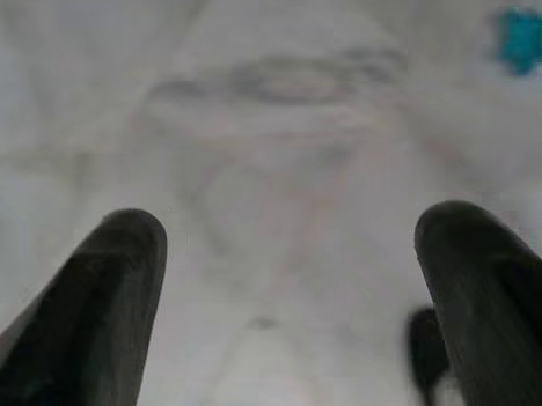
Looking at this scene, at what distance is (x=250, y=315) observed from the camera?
0.645 metres

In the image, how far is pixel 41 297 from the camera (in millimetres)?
65

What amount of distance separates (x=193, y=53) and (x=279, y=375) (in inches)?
19.53

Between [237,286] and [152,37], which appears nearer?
[237,286]

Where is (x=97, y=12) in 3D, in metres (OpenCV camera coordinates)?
(-0.283, -0.311, 0.764)

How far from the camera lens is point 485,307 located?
0.073 meters

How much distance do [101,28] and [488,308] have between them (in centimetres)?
81.1

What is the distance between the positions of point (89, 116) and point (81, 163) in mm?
77

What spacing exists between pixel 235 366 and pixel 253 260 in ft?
0.477

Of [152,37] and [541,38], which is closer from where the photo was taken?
[541,38]

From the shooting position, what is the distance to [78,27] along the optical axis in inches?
30.10

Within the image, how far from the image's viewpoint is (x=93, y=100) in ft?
2.447

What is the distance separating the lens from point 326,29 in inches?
27.89

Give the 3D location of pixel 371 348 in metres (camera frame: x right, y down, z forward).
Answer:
(0.131, 0.191, 0.612)

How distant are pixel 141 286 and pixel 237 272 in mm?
585

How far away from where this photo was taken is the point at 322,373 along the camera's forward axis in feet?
2.028

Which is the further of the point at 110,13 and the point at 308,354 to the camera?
the point at 110,13

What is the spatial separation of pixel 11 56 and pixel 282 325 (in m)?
0.622

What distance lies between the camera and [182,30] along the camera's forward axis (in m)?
0.745

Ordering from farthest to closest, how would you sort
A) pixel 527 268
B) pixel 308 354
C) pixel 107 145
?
pixel 107 145 → pixel 308 354 → pixel 527 268

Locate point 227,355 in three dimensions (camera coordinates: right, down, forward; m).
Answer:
(-0.060, 0.211, 0.642)

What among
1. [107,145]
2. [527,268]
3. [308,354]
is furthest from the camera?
[107,145]

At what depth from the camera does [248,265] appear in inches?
25.81
